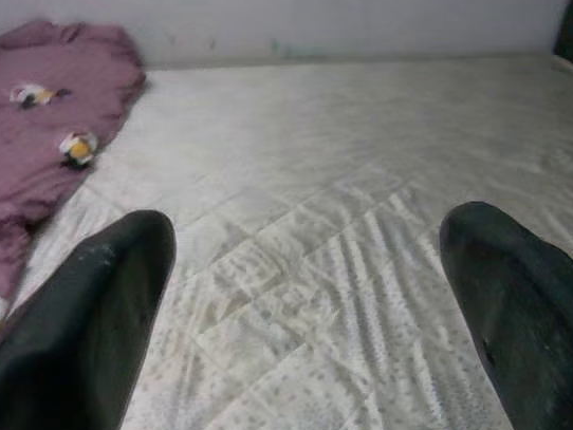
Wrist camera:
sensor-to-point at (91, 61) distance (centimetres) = 112.0
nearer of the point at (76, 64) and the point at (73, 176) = point at (73, 176)
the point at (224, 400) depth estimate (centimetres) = 46.5
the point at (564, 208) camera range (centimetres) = 71.0
